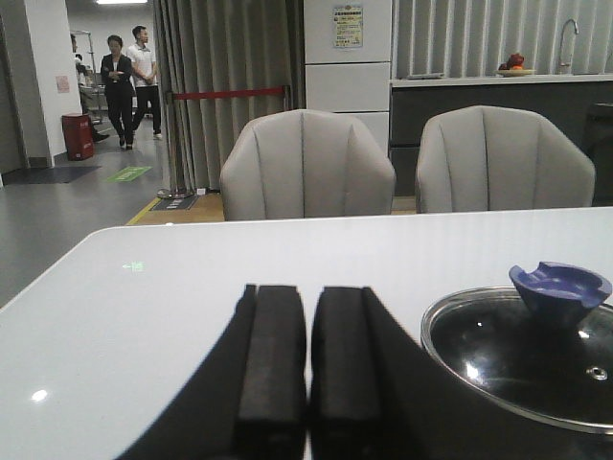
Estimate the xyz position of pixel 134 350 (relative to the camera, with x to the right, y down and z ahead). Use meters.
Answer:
(-0.176, 0.144, 0.482)

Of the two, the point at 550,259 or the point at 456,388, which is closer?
the point at 456,388

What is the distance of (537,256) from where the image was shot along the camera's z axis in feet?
2.27

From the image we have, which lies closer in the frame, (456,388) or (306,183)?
(456,388)

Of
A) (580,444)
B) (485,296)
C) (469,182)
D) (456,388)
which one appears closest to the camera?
(456,388)

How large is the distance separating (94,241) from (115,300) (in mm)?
256

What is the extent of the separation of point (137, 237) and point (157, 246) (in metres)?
0.07

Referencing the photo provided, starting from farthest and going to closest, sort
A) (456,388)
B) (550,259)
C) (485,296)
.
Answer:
1. (550,259)
2. (485,296)
3. (456,388)

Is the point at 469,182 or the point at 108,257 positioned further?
the point at 469,182

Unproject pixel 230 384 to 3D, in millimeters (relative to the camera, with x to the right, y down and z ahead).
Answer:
(-12, 27, 73)

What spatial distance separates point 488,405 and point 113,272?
678 mm

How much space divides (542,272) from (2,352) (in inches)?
20.12

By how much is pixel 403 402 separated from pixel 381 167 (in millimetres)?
1196

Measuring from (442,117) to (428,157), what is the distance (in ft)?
0.52

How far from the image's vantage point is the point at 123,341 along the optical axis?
1.634ft

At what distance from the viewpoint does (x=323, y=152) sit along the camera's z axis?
1.32 m

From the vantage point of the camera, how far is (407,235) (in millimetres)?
795

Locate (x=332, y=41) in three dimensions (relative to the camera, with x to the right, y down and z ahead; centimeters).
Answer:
(15.1, -99.0, 279.2)

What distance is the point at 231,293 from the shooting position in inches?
23.61

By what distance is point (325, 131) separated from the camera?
1.33 metres

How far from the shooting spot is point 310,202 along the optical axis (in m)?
1.34

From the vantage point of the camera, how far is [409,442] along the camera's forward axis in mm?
64

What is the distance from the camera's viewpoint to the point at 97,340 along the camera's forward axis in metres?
0.50
